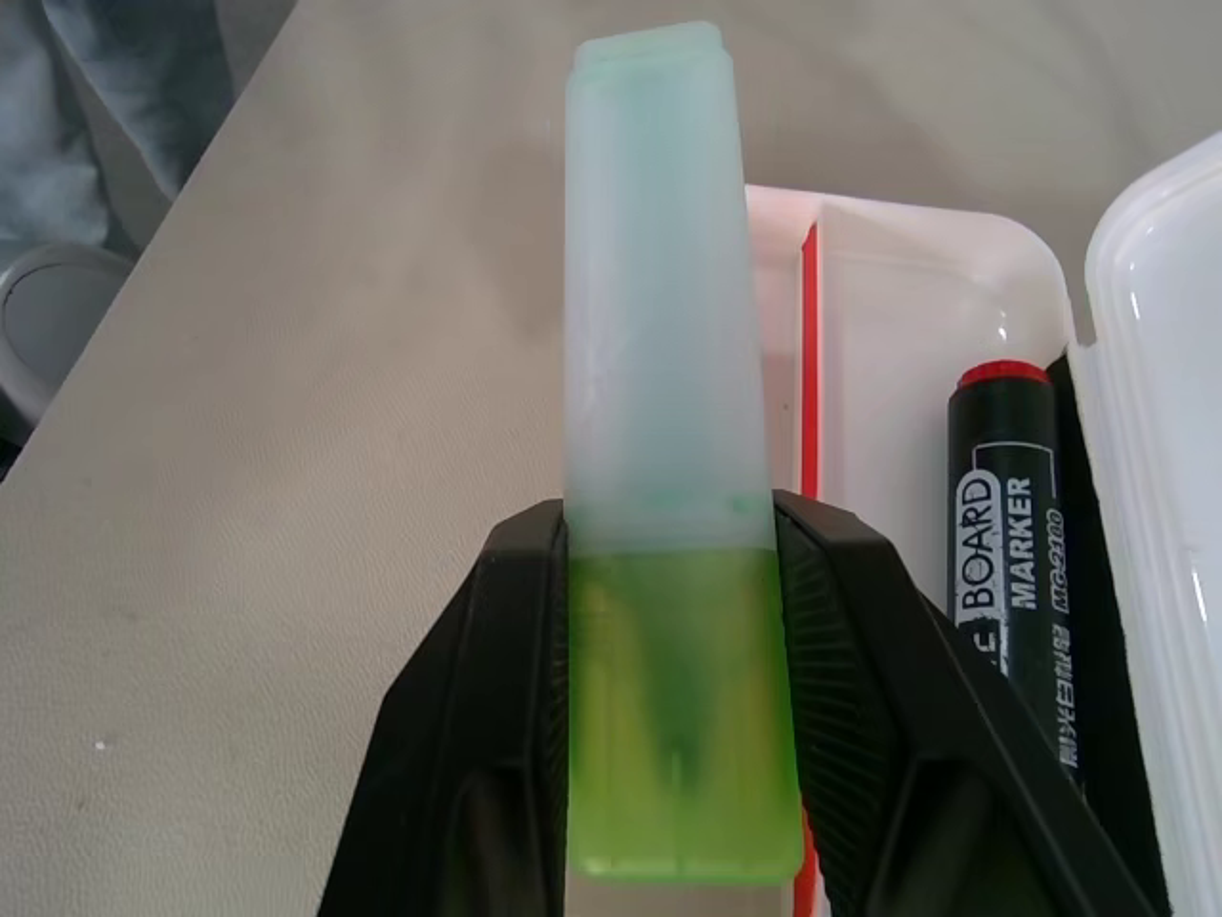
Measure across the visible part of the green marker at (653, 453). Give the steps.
Actual span ≈ 2.5 cm
Endpoints: (567, 454), (765, 452)
Apparent span = √((765 - 567)² + (454 - 452)²) = 198 px
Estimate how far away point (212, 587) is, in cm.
14.5
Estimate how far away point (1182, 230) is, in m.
0.141
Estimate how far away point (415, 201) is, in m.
0.191
